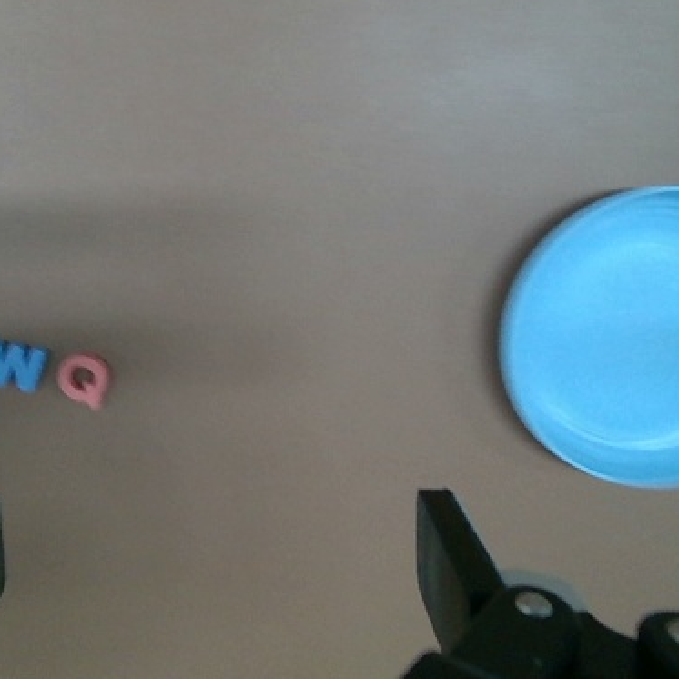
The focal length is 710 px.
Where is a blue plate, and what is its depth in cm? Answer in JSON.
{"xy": [667, 324], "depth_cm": 46.7}
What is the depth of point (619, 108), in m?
0.451
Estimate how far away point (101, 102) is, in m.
0.460
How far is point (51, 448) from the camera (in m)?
0.499
